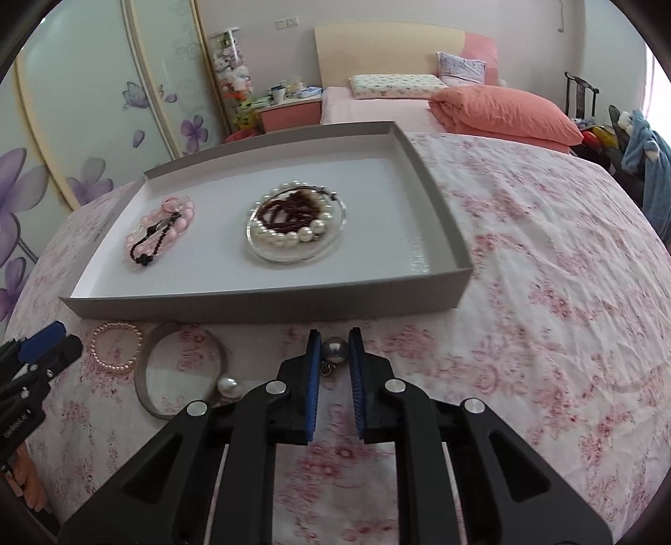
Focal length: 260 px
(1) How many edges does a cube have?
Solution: 12 edges
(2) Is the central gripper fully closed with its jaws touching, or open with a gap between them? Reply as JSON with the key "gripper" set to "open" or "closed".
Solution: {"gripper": "open"}
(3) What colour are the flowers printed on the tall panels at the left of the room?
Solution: Purple
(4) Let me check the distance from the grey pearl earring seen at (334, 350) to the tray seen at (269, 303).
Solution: 3.8 centimeters
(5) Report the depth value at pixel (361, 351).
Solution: 10.0 centimeters
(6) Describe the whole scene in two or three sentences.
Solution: A black gripper with blue pads reaches over a surface covered in white fabric with a pinkish-red print, where a grey-rimmed white tray holds beaded jewellery. More bracelets and pearl pieces lie on the fabric in front of the tray. Behind it is a bedroom with a pink bed, pillows and floral panels.
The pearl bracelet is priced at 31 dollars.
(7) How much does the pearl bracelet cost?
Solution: 31 dollars
